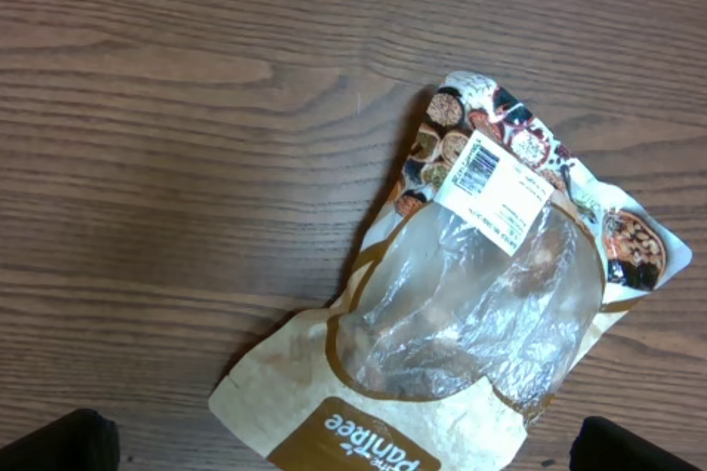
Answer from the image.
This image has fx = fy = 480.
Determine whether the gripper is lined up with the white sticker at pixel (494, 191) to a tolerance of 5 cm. no
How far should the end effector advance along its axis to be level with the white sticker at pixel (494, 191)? 139 mm
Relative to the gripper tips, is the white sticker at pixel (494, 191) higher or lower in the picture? higher
